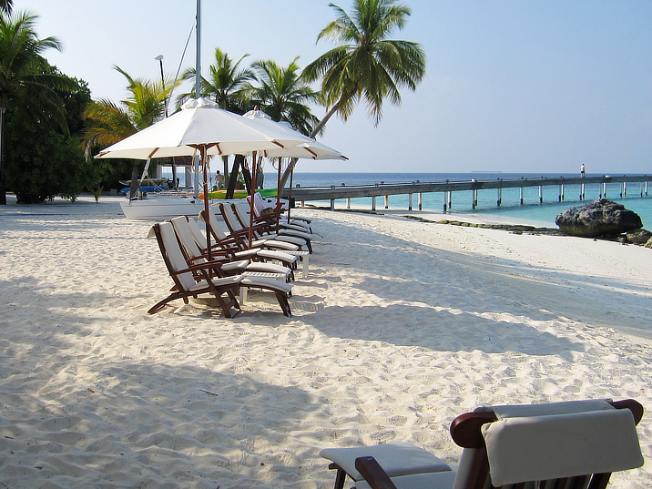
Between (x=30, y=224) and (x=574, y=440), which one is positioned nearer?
(x=574, y=440)

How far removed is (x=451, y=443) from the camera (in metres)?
3.06

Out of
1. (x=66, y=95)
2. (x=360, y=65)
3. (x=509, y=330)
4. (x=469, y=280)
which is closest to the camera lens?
(x=509, y=330)

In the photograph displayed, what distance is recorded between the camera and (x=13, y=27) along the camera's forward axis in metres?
20.7

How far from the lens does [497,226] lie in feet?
73.1

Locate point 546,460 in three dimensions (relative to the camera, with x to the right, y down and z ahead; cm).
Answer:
(61, 60, 156)

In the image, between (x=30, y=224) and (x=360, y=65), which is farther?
(x=360, y=65)

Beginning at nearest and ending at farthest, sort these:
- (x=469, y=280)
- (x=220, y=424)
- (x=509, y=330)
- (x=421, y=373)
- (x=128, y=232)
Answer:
(x=220, y=424) < (x=421, y=373) < (x=509, y=330) < (x=469, y=280) < (x=128, y=232)

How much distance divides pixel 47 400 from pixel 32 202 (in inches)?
918

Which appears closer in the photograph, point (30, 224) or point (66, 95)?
point (30, 224)

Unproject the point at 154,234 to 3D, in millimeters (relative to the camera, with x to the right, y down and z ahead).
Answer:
(-1807, -105, 5612)

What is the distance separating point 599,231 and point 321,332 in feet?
60.6

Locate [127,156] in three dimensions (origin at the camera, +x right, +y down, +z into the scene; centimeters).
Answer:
(-245, -109, 658)

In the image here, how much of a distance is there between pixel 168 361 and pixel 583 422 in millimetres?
3212

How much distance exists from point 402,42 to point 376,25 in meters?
1.17

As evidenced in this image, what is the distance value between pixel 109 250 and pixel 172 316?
4.85 metres

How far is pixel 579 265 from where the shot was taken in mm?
12093

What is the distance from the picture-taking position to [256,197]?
13891mm

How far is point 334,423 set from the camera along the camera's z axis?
3.22 metres

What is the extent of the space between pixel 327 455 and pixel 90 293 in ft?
16.4

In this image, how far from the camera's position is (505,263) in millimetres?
11234

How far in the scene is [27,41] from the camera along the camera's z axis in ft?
69.1

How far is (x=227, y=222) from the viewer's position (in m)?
8.74
